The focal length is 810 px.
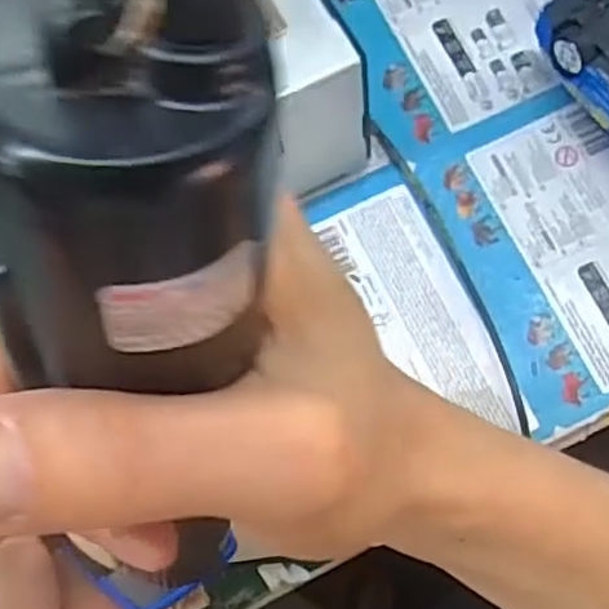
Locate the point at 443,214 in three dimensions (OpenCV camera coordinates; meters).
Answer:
(0.066, -0.041, 0.387)

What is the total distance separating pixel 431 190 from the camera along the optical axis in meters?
0.394

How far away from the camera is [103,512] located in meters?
0.118

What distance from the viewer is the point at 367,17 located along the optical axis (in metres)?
0.430

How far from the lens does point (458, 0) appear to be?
16.85 inches

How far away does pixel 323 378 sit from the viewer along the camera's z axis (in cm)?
14.4

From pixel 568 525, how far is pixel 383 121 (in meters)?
0.251

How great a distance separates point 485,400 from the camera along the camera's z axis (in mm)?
356

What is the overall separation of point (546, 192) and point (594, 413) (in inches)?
4.33

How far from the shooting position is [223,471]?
12.5cm

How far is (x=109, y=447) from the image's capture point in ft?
0.387

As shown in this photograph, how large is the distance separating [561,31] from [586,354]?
5.70 inches

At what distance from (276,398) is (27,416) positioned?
0.124 ft

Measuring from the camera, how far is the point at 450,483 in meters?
0.189

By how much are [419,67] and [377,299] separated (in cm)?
12.3

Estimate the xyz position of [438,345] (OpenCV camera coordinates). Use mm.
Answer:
(62, 19, 368)

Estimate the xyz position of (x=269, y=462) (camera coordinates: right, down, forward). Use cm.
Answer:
(-0.5, 2.5, 12.8)
